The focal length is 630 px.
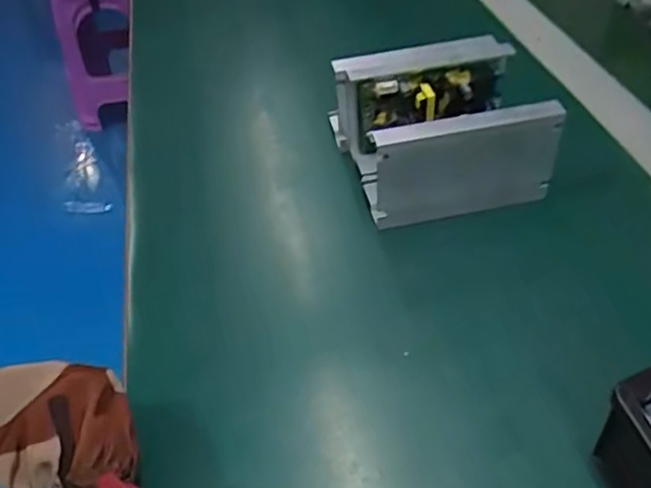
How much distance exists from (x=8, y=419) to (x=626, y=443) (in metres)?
0.280

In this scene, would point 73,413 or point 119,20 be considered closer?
point 73,413

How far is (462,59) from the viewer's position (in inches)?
18.09

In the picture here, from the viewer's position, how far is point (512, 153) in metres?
0.417

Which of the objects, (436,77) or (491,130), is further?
(436,77)

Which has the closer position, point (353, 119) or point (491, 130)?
point (491, 130)

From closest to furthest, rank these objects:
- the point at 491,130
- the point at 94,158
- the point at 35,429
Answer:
the point at 35,429, the point at 491,130, the point at 94,158

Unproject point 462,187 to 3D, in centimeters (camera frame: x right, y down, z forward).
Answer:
(9.3, -3.8, 42.7)

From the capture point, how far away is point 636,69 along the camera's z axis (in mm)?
642

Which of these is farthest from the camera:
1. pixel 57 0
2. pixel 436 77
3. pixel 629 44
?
pixel 57 0

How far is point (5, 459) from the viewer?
0.251m

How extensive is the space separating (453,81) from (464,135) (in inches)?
3.30

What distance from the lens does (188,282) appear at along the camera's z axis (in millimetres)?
1135

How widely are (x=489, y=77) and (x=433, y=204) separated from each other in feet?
0.364

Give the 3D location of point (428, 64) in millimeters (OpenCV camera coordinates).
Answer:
(75, -131, 456)

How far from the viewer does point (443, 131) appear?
0.396m

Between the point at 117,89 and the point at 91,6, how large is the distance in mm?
227

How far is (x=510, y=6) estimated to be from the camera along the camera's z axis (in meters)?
0.791

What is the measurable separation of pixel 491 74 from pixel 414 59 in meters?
0.061

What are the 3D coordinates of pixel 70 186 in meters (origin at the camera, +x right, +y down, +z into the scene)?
(-0.763, -0.171, 1.869)

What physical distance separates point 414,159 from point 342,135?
0.112 meters

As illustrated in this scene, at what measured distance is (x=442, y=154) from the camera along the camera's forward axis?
0.405m

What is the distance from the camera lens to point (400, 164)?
0.410m
